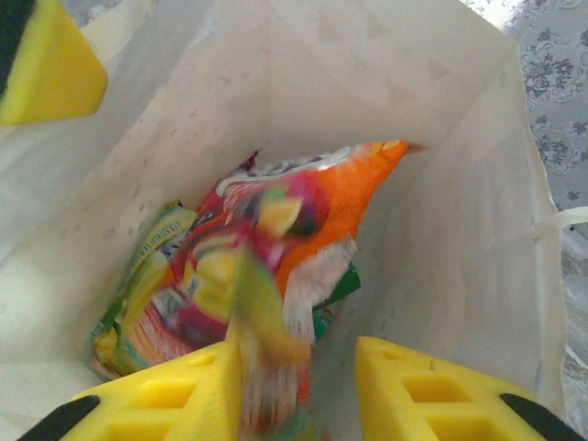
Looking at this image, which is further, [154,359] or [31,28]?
[154,359]

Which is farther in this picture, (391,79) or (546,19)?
(546,19)

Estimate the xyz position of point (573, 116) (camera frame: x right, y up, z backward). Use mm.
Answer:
(273, 103, -347)

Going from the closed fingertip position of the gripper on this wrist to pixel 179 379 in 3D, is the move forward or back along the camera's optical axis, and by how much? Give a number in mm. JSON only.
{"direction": "back", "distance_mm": 22}

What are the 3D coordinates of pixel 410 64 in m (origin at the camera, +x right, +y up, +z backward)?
(0.055, 0.075, -0.171)

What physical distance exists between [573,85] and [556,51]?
0.036 m

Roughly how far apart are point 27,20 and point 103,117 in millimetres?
56

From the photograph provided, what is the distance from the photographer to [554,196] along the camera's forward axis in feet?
1.367

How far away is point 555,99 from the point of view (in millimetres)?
350

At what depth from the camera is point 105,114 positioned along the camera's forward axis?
0.139 m

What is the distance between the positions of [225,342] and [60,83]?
0.278 feet

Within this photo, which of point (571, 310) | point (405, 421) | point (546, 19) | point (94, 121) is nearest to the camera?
point (405, 421)

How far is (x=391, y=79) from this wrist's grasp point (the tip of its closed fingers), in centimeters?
14.6

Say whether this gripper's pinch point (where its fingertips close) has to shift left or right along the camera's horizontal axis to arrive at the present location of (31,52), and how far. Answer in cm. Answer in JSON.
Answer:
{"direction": "left", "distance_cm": 6.6}

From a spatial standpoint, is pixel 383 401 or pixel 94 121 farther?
pixel 94 121

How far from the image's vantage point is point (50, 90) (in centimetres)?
9.7

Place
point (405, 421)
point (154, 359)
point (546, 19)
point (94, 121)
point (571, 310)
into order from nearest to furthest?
point (405, 421) < point (94, 121) < point (154, 359) < point (546, 19) < point (571, 310)

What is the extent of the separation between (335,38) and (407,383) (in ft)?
0.532

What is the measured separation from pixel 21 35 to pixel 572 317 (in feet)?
1.557

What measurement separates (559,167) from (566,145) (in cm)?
2.9

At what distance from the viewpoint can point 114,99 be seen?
139 millimetres

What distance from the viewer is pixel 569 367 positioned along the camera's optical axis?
0.350 meters

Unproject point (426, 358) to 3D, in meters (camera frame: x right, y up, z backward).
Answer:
(0.028, -0.030, -0.077)

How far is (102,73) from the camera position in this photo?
0.386 ft

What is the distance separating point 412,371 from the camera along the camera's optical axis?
0.236 feet

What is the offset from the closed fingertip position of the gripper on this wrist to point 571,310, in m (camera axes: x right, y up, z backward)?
(0.288, -0.058, -0.277)

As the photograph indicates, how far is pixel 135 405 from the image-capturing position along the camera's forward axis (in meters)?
0.065
